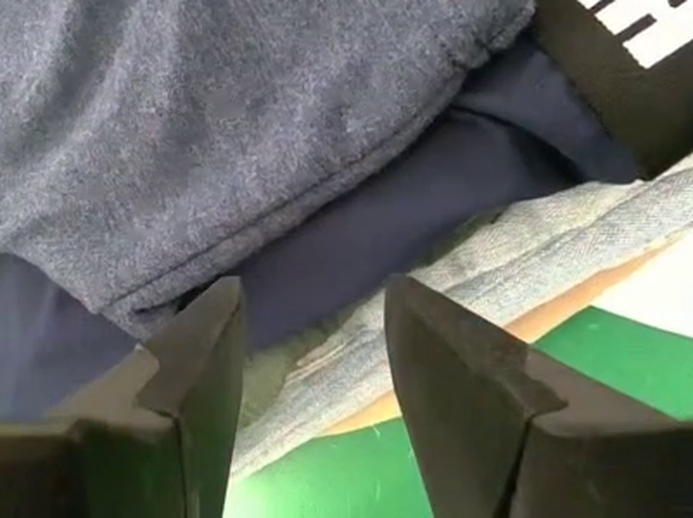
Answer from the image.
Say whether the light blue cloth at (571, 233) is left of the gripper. No
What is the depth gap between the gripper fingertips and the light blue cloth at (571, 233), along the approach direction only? 5.5 cm
